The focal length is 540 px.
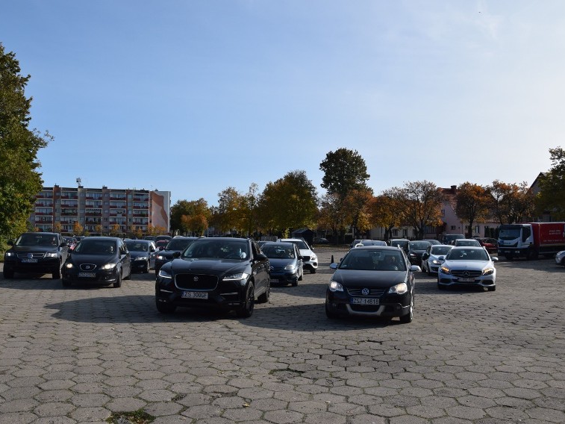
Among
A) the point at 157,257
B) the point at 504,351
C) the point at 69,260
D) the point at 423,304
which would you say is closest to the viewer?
the point at 504,351

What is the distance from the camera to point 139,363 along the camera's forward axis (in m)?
6.76

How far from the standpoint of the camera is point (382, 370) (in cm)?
673

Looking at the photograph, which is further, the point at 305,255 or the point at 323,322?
the point at 305,255

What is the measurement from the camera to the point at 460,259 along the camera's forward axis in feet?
61.9

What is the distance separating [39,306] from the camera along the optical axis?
1205 centimetres

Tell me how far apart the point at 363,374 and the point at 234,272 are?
4772 mm

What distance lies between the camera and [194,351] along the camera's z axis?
763 cm

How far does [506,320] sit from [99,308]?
340 inches

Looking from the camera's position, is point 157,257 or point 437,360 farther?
point 157,257

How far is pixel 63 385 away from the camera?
5.71 metres

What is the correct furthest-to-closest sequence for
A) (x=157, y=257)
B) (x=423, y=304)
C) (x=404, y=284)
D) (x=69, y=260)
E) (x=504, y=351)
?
1. (x=157, y=257)
2. (x=69, y=260)
3. (x=423, y=304)
4. (x=404, y=284)
5. (x=504, y=351)

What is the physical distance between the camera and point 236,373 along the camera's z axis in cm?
644

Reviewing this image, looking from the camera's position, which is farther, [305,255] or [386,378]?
[305,255]

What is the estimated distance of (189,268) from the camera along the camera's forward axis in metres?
10.8

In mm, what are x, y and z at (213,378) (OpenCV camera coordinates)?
(-788, 1904, 6211)

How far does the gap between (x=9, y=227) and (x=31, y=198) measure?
4.70m

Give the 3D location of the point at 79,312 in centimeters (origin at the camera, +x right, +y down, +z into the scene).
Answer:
(-420, 208, 1118)

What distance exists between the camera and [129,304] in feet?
41.6

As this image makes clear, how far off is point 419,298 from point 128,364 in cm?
1050

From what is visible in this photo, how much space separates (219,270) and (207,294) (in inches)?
21.3

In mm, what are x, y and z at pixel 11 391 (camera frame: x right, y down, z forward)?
(-2736, 1813, 5448)

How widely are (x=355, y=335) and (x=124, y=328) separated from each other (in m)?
3.95
